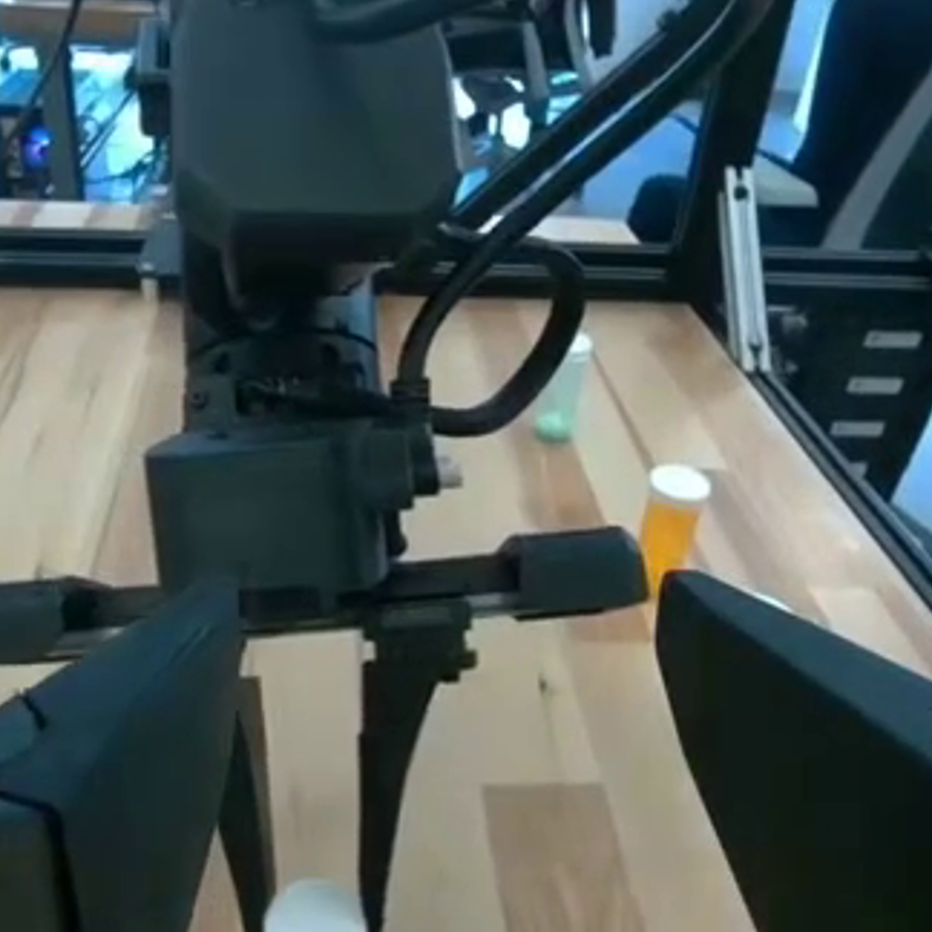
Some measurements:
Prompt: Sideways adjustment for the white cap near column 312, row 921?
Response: left 24mm

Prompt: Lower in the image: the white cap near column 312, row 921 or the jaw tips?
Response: the white cap near column 312, row 921

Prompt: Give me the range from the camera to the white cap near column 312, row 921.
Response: approximately 240mm

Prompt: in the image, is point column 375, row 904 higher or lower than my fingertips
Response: lower

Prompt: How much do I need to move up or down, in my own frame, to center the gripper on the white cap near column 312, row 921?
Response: down 140mm

